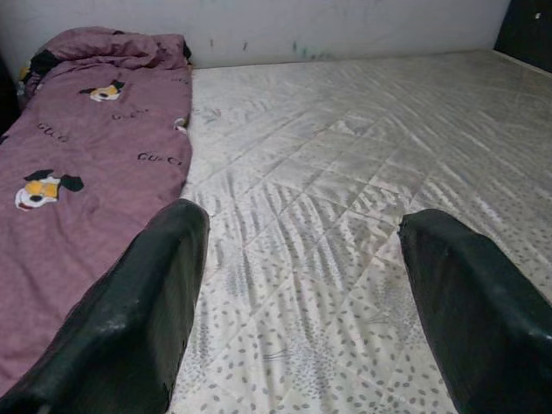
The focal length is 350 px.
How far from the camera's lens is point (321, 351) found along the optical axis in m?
0.459

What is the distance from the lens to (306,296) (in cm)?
52.5

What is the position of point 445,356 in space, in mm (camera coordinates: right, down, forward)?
(38, 33, 80)

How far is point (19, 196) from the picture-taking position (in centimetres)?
68.3

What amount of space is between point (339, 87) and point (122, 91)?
66.2cm

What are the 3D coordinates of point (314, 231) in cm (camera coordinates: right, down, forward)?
(6.8, 4.3, 63.1)

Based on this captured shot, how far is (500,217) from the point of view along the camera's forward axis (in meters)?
0.659

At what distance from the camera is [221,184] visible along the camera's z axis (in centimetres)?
73.6

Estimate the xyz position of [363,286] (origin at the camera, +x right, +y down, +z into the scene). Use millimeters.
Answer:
(132, 119, 538)

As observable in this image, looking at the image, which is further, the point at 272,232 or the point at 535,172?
the point at 535,172

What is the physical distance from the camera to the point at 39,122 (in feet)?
2.904

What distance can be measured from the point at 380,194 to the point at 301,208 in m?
0.165

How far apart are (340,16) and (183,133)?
0.810m

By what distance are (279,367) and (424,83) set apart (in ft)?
3.525

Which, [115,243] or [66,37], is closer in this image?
[115,243]

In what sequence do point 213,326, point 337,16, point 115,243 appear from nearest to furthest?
point 213,326, point 115,243, point 337,16

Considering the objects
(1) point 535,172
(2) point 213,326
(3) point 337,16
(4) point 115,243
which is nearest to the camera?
(2) point 213,326

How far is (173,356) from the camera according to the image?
0.076m

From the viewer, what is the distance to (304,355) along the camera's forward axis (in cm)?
45.5

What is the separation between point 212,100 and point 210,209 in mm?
511

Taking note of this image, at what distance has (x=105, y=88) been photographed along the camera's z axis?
1.044m

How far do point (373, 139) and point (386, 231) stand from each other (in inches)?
13.17
